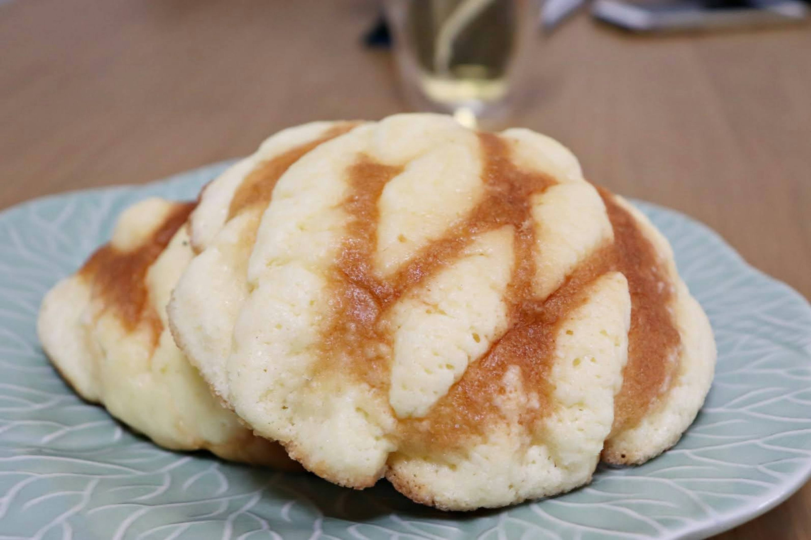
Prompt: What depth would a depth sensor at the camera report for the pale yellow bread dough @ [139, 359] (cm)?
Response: Roughly 24.9 centimeters.

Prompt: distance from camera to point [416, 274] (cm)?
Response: About 22.4 centimeters from the camera.

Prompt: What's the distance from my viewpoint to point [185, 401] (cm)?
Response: Around 24.3 centimeters.

